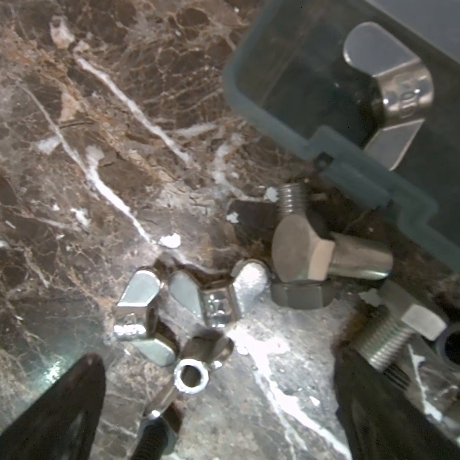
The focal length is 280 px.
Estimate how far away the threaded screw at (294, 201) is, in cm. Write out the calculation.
True size ≈ 1.3 cm
Endpoints: (277, 201), (308, 201)
Apparent size = 308 - 277 = 31 px
Depth = focal length · true size / apparent size = 280 · 1.3 / 31 = 11.7 cm
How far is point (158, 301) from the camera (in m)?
0.156
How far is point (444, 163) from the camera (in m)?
0.118
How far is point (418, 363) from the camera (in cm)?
13.1
